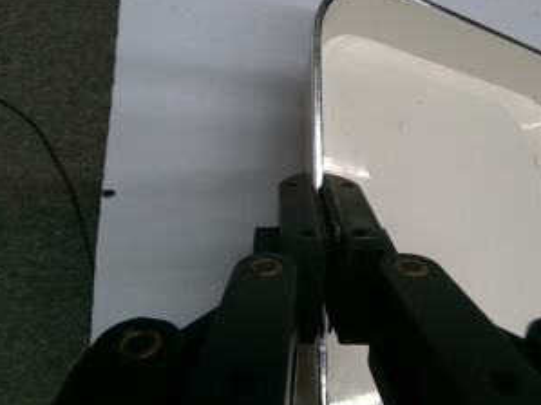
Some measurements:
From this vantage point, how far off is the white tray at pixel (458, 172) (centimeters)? About 15.8 cm
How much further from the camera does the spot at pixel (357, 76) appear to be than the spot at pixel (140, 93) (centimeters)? About 2.2 cm
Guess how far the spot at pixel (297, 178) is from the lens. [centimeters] About 11.3 cm
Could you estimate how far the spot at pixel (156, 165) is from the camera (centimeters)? About 12.4 cm
